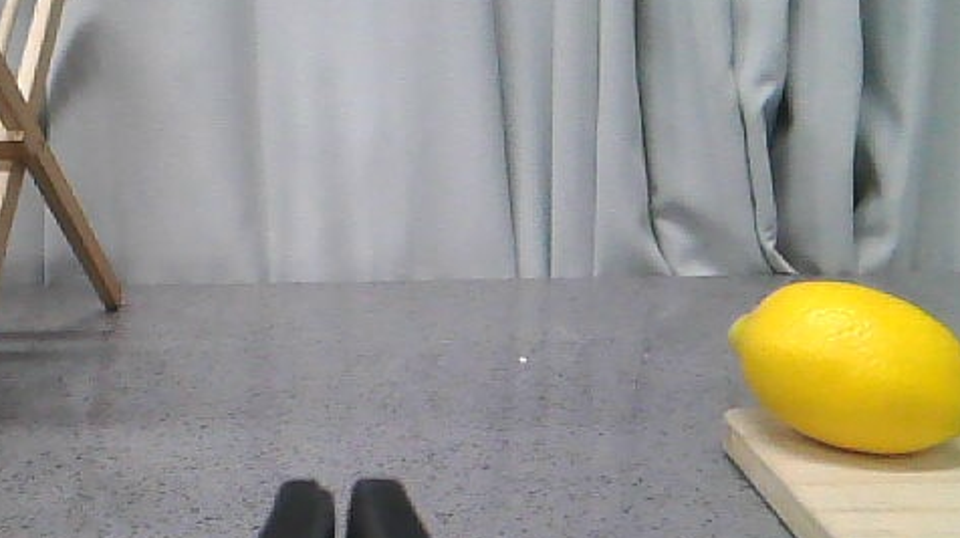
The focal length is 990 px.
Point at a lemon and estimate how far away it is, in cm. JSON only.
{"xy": [860, 365], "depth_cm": 36.9}
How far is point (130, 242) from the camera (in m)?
0.79
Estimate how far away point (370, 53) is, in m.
0.75
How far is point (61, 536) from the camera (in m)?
0.39
